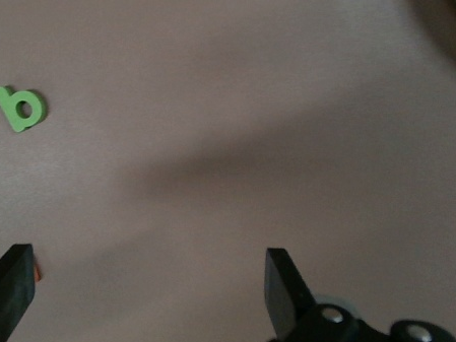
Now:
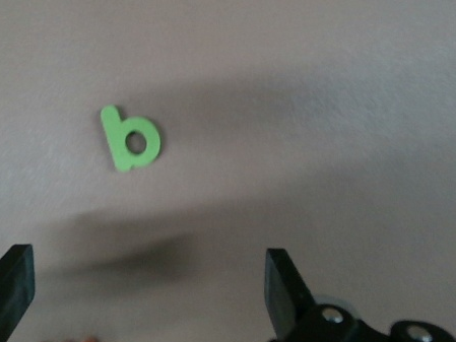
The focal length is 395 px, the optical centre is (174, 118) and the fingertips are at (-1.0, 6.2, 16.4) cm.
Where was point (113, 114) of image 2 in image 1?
[3, 91]
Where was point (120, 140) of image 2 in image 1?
[12, 109]
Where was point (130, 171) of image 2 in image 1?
[24, 130]
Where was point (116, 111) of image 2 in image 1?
[5, 89]
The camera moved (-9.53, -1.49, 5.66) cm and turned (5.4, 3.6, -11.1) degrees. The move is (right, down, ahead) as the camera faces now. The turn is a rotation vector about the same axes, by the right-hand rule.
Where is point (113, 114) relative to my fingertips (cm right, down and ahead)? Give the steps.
Same point in image 1: (3, 91)
Lens distortion: small
Corrected for the turn = (3, 91) rotated by (-5.4, -3.6, 11.1) degrees = (-21, 92)
Disparity in x = -21 - 113 = -134 px
Pixels from centre = -21 - 174 = -195 px
Depth = (focal length * move right - pixels from centre * move ahead) / disparity = (395 * (-9.53) - (-195) * 5.66) / (-134) = (-3764.35 - (-1103.7)) / (-134) = -2660.65 / (-134) = 19.9 cm
Right of the camera = (x - centre x) * depth / focal length = (113 - 174) * 19.9 / 395 = -3.1 cm
Down from the camera = (y - centre y) * depth / focal length = (114 - 118) * 19.9 / 395 = -0.2 cm
Offset = (right, down, depth) - fingertips = (-3.1, -0.2, 19.9) - (-1.0, 6.2, 16.4) = (-2.1, -6.4, 3.5) cm
If I closed now, would that point be between the fingertips? no
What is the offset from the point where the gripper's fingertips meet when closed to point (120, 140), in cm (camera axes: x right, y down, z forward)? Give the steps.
Same point in image 1: (12, 109)
Lens distortion: small
Corrected for the turn = (12, 109) rotated by (-5.4, -3.6, 11.1) degrees = (-16, 112)
Disparity in x = -16 - 120 = -136 px
Pixels from centre = -16 - 174 = -190 px
Depth = (focal length * move right - pixels from centre * move ahead) / disparity = (395 * (-9.53) - (-190) * 5.66) / (-136) = (-3764.35 - (-1075.4)) / (-136) = -2688.95 / (-136) = 19.8 cm
Right of the camera = (x - centre x) * depth / focal length = (120 - 174) * 19.8 / 395 = -2.7 cm
Down from the camera = (y - centre y) * depth / focal length = (140 - 118) * 19.8 / 395 = 1.1 cm
Offset = (right, down, depth) - fingertips = (-2.7, 1.1, 19.8) - (-1.0, 6.2, 16.4) = (-1.7, -5.1, 3.4) cm
If I closed now, would that point be between the fingertips? no
